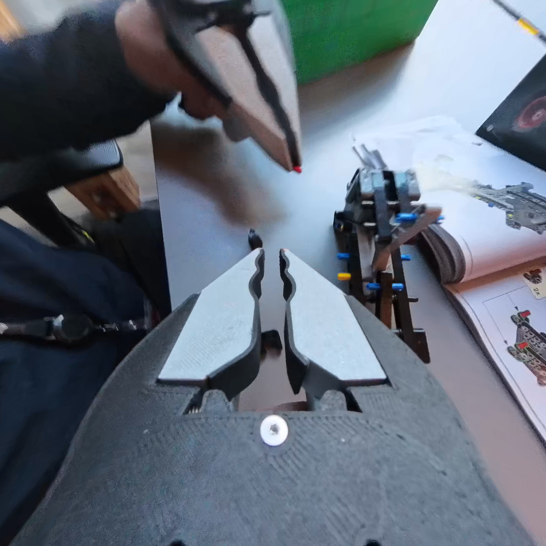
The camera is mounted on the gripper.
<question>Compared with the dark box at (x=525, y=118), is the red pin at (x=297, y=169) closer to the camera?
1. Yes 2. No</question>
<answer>1</answer>
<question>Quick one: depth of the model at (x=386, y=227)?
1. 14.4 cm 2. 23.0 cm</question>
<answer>1</answer>
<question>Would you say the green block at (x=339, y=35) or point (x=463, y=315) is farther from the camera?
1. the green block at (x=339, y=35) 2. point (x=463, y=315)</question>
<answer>1</answer>
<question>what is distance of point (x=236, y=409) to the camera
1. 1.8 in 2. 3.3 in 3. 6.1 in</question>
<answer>3</answer>
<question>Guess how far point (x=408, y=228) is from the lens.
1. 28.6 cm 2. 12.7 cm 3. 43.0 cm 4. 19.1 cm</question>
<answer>2</answer>
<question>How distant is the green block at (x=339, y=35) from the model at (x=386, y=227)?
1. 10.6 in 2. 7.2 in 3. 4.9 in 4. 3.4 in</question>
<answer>1</answer>
